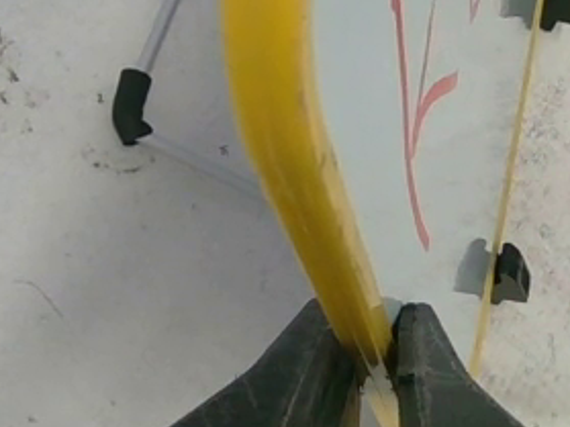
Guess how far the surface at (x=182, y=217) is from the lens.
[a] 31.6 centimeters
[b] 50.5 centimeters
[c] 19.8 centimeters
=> a
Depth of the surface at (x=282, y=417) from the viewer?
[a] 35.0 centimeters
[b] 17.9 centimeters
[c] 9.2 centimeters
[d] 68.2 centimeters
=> c
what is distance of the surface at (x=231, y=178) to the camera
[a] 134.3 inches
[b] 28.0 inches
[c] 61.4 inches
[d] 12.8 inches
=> d
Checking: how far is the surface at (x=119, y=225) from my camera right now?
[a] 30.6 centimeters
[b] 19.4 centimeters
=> a
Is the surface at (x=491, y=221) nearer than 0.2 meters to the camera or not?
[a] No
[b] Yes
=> a
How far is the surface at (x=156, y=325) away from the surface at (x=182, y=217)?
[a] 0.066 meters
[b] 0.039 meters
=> b
